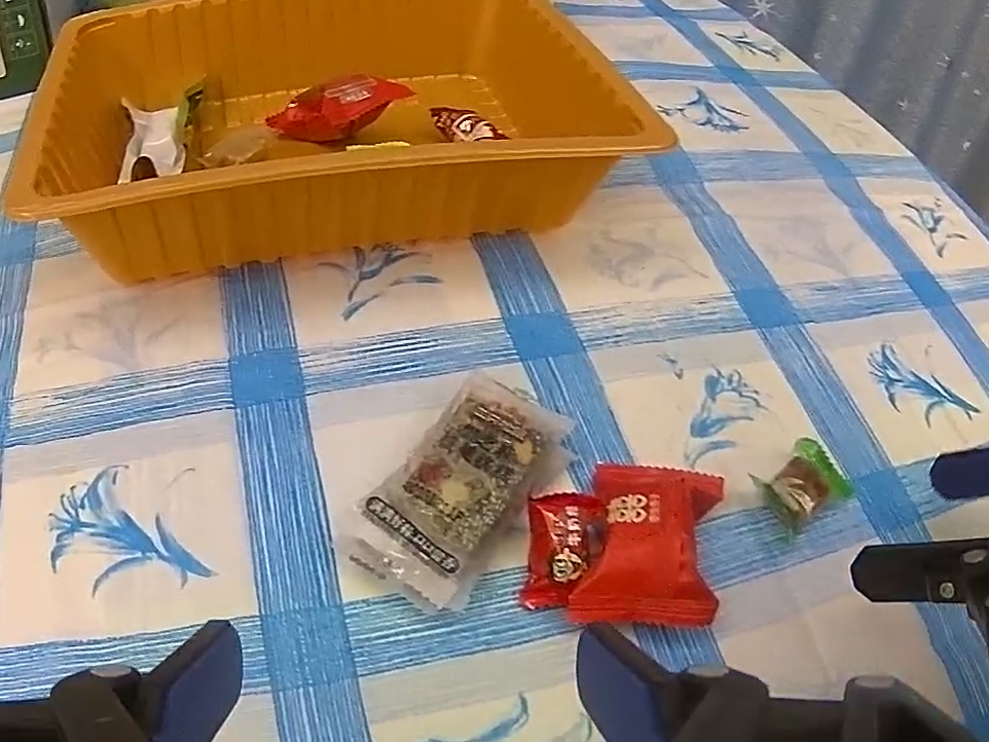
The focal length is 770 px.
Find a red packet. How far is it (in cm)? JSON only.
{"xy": [563, 524], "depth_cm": 23.9}
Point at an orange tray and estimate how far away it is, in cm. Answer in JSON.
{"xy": [472, 41], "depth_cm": 41.9}
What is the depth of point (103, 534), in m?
0.253
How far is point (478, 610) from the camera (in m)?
0.243
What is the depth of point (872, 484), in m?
0.275
